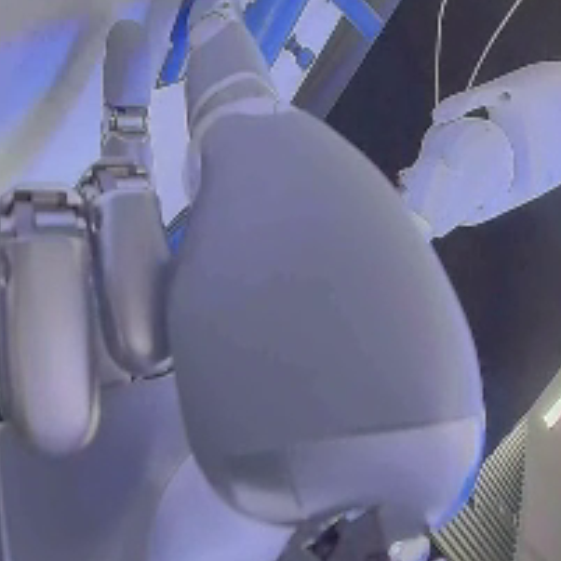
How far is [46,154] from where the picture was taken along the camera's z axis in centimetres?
12.0

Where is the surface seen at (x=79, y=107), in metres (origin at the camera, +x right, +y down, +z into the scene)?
(-0.073, -0.049, 0.118)

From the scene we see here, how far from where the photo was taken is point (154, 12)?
114 millimetres

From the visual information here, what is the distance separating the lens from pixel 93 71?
0.110 m

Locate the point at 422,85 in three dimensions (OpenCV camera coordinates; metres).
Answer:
(0.291, -0.286, 0.686)

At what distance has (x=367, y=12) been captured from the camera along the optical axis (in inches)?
9.06

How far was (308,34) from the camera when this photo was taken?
27.4 cm

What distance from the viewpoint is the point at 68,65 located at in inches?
3.87

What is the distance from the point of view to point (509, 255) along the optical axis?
2.923 feet

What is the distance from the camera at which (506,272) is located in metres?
0.905

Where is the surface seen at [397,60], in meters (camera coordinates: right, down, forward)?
(0.249, -0.333, 0.694)

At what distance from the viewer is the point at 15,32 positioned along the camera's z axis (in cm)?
7.3

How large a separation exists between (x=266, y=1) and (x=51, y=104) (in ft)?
0.299

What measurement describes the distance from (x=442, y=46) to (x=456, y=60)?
34 millimetres
